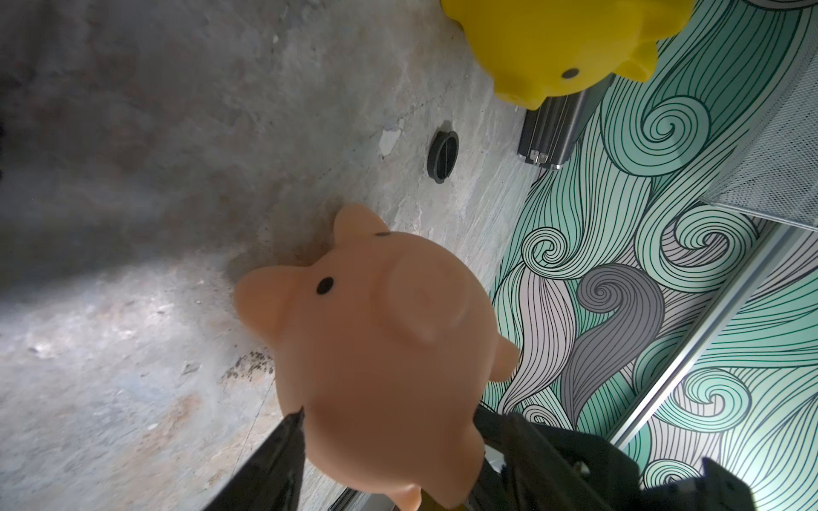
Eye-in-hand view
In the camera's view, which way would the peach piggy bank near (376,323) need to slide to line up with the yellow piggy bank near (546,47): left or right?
right
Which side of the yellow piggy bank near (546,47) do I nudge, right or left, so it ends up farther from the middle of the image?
left
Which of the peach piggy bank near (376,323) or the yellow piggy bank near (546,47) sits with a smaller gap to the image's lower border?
the peach piggy bank
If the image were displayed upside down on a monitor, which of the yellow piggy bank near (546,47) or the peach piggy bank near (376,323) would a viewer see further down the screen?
the yellow piggy bank
